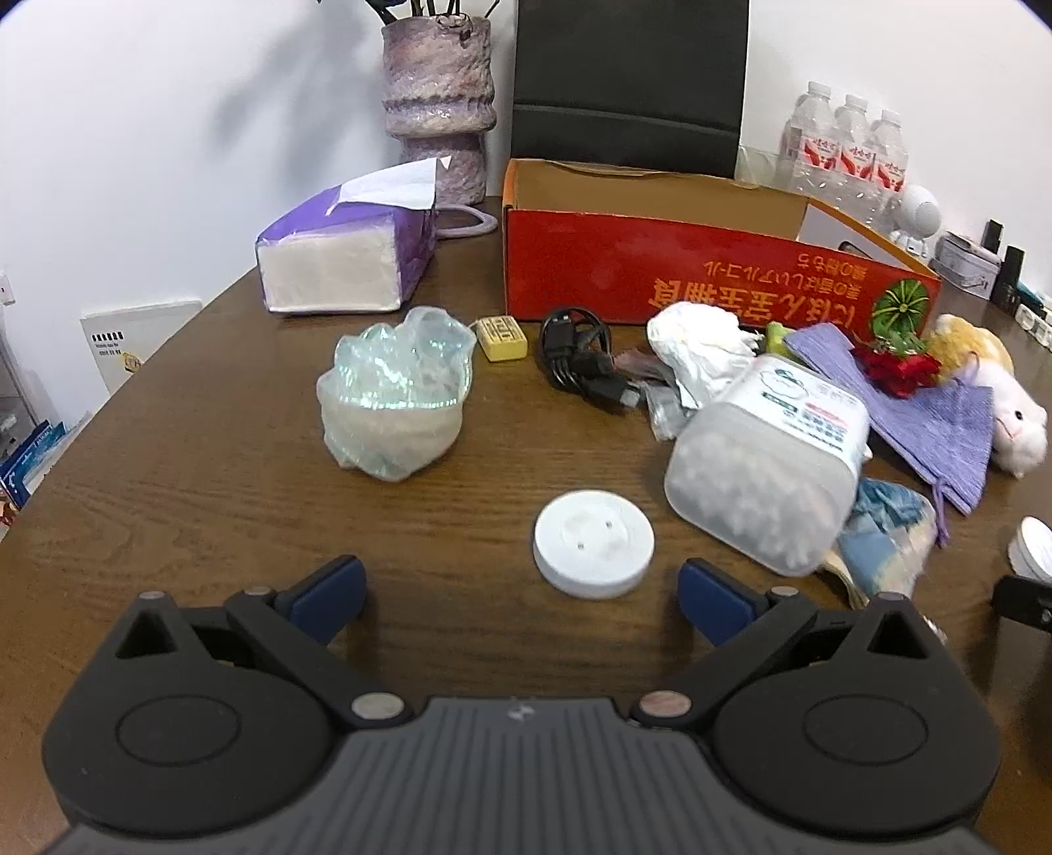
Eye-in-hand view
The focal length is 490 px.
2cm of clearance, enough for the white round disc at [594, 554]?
no
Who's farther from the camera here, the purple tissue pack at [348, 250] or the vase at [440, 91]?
the vase
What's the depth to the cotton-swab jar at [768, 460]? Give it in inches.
5.9in
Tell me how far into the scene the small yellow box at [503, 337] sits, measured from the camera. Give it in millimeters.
264mm
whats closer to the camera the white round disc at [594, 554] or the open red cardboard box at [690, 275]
the white round disc
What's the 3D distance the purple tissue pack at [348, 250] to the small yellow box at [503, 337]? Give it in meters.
0.120m
